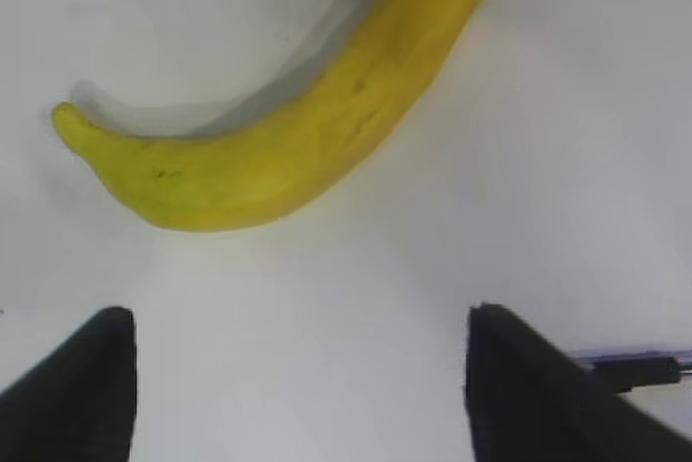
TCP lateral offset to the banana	0.018m left
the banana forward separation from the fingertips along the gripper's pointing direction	0.125m
